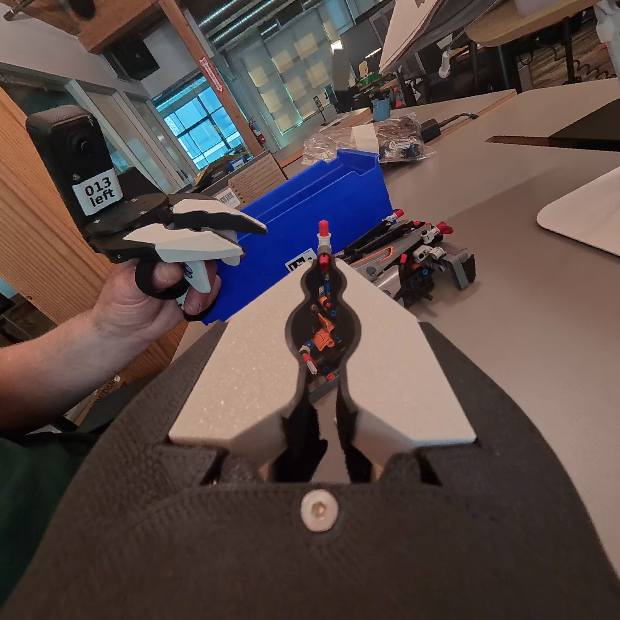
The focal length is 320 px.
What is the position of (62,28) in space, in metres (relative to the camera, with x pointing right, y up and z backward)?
(-2.934, 3.351, -3.685)

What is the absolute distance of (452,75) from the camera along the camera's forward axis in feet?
6.867

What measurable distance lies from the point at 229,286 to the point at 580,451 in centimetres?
35.5

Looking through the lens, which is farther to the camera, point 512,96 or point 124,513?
point 512,96

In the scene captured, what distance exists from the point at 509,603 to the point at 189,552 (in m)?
0.043

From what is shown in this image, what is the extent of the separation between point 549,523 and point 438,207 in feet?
1.354

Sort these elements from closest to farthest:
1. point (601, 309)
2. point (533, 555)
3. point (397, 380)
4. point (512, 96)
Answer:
point (533, 555) < point (397, 380) < point (601, 309) < point (512, 96)

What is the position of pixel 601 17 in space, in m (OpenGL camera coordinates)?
(0.174, 0.175, -0.171)

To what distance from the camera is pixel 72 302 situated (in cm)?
65.3

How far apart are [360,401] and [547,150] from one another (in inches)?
18.27

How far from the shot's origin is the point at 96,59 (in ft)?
13.657

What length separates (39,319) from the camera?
7.835 feet

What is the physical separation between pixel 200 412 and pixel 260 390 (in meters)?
0.014

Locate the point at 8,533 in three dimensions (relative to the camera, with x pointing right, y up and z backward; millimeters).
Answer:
(-203, -150, -233)

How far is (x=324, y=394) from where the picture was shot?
0.259m

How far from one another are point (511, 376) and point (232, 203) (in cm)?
65.3

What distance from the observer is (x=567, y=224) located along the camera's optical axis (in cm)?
25.4

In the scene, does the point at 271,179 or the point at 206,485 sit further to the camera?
the point at 271,179

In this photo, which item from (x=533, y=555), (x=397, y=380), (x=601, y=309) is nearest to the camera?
(x=533, y=555)

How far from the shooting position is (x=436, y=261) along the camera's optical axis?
0.274 m

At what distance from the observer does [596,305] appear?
193 mm

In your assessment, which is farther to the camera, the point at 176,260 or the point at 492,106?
the point at 492,106

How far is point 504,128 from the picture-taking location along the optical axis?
1.630 feet
